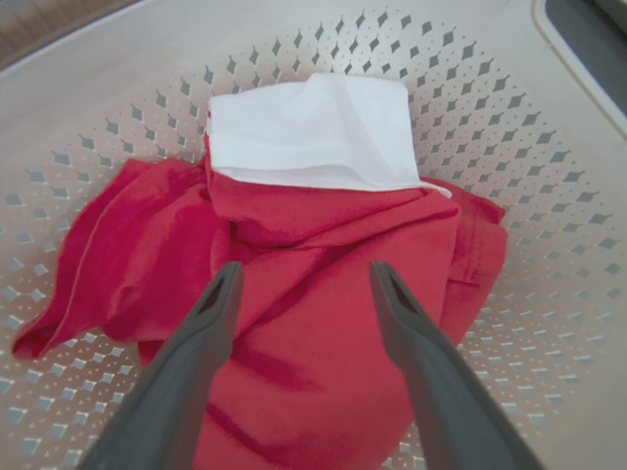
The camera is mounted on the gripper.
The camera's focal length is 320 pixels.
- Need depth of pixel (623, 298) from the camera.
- 12.6 centimetres.
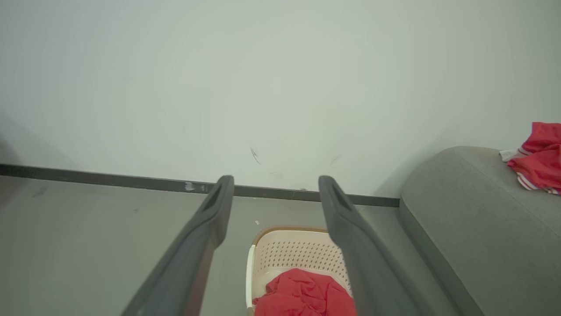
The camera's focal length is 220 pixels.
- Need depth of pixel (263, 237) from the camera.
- 45.9 centimetres.
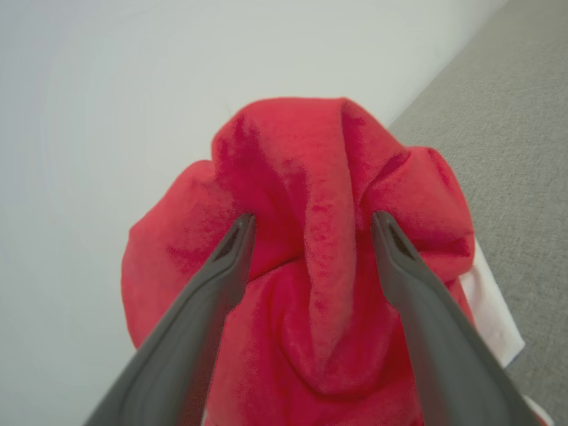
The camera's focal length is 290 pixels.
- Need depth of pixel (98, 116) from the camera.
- 24.1 centimetres.
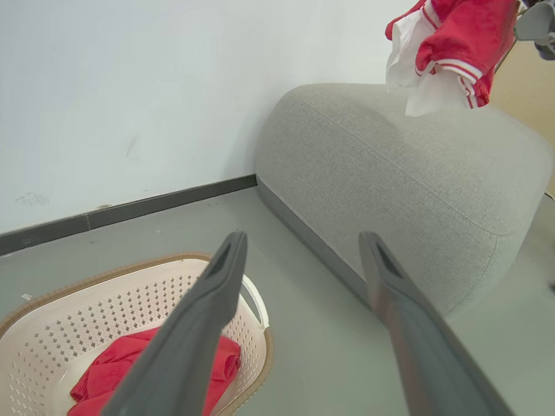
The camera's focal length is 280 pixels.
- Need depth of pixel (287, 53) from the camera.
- 60.9 centimetres.
